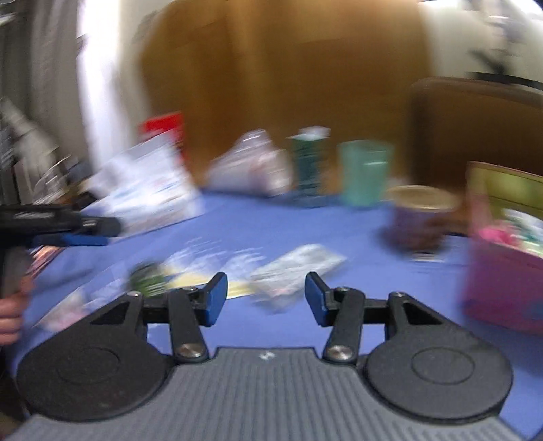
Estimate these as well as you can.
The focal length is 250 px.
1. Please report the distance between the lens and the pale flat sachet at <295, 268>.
Looks like 24.2 centimeters.
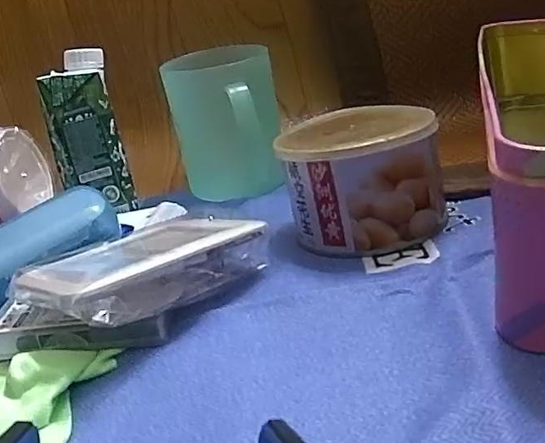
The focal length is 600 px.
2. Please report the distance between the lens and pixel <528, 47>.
Looks like 42.6 centimeters.
